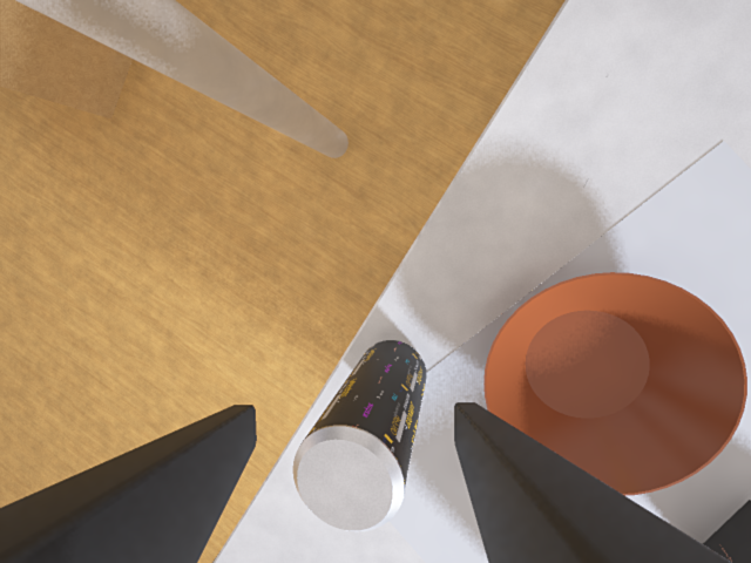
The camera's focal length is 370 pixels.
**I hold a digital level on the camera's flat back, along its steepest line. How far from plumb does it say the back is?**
75°

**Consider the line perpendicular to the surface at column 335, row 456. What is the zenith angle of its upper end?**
0°

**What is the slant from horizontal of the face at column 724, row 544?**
90°

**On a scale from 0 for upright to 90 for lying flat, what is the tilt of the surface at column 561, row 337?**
90°

